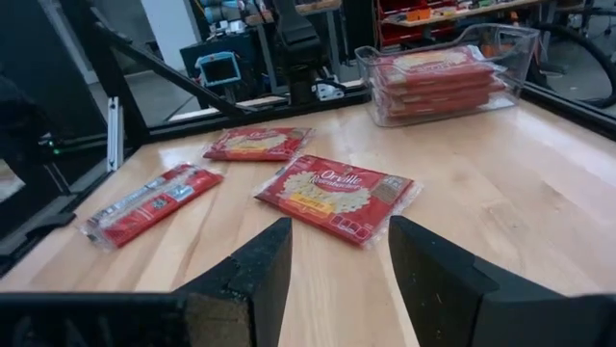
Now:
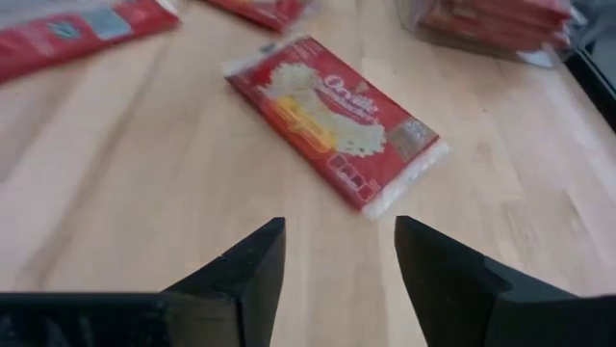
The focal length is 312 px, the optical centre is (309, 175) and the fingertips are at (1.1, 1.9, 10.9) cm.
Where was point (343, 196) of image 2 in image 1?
[345, 240]
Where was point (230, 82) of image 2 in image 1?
[257, 198]
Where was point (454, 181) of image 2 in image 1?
[436, 206]
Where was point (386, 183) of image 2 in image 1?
[377, 222]
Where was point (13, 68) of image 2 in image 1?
[135, 231]
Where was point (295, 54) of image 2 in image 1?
[298, 168]
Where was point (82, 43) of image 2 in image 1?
[168, 207]
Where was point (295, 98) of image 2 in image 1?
[301, 192]
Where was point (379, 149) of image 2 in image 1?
[366, 202]
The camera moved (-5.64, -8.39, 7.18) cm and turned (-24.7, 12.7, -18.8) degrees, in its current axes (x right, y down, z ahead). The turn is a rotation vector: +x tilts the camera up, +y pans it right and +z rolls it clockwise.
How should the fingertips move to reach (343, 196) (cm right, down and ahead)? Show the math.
Same point in image 1: (345, 240)
Lens distortion: small
Without the rotation = (345, 240) rotated by (24.7, -12.7, 18.8) degrees = (275, 102)
Disparity in y = 102 - 196 = -94 px
Pixels from centre = 102 - 175 = -73 px
Depth = (focal length · move down - pixels from centre · move ahead) / disparity = (312 · (-8.39) - (-73) · 7.18) / (-94) = (-2617.68 - (-524.14)) / (-94) = -2093.54 / (-94) = 22.3 cm
Right of the camera = (x - centre x) · depth / focal length = (343 - 309) · 22.3 / 312 = 2.4 cm
Down from the camera = (y - centre y) · depth / focal length = (196 - 175) · 22.3 / 312 = 1.5 cm
Offset = (right, down, depth) - fingertips = (2.4, 1.5, 22.3) - (1.1, 1.9, 10.9) = (1.3, -0.4, 11.4) cm
Between the fingers? no
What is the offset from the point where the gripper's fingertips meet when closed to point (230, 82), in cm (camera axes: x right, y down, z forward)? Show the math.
Same point in image 1: (257, 198)
Lens distortion: small
Without the rotation = (257, 198) rotated by (24.7, -12.7, 18.8) degrees = (194, 23)
Disparity in y = 23 - 82 = -59 px
Pixels from centre = 23 - 175 = -152 px
Depth = (focal length · move down - pixels from centre · move ahead) / disparity = (312 · (-8.39) - (-152) · 7.18) / (-59) = (-2617.68 - (-1091.36)) / (-59) = -1526.32 / (-59) = 25.9 cm
Right of the camera = (x - centre x) · depth / focal length = (230 - 309) · 25.9 / 312 = -6.6 cm
Down from the camera = (y - centre y) · depth / focal length = (82 - 175) · 25.9 / 312 = -7.7 cm
Offset = (right, down, depth) - fingertips = (-6.6, -7.7, 25.9) - (1.1, 1.9, 10.9) = (-7.7, -9.6, 15.0) cm
Between the fingers? no
